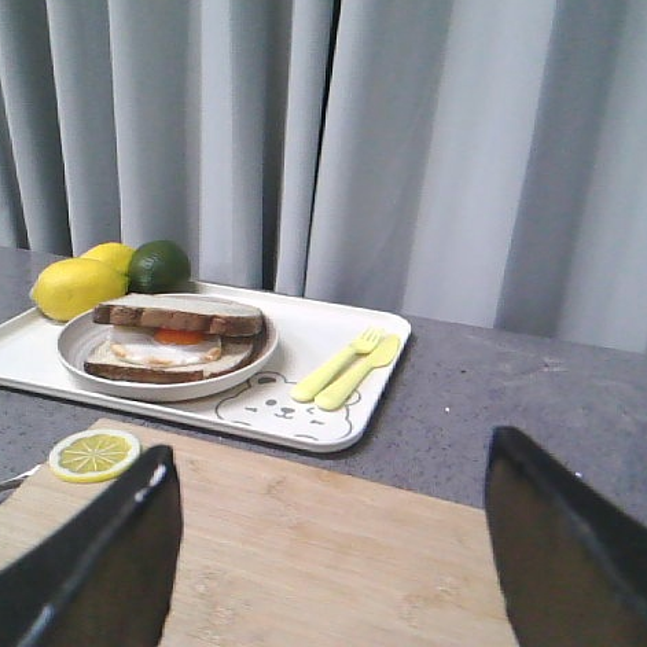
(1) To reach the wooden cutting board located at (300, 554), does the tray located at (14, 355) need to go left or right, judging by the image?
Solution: right
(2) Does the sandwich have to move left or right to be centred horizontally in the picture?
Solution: right
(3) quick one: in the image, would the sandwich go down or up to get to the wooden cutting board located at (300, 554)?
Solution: down
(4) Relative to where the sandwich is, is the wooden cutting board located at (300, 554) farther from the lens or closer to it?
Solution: closer
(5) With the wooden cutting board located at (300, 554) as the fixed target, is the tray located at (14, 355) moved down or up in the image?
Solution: down
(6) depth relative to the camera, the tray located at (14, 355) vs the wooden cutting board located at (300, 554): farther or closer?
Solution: farther
